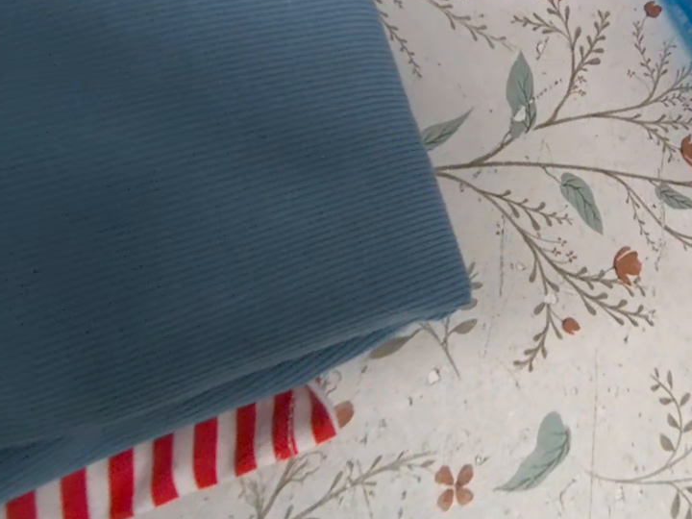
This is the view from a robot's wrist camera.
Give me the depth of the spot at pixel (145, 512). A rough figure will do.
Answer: 18 cm
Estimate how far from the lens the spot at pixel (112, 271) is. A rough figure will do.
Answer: 15 cm
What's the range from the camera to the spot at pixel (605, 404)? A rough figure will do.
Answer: 20 cm
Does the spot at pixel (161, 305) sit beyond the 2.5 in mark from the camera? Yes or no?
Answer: Yes
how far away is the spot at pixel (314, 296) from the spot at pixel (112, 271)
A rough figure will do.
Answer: 4 cm
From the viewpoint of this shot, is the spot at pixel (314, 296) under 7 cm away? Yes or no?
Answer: No
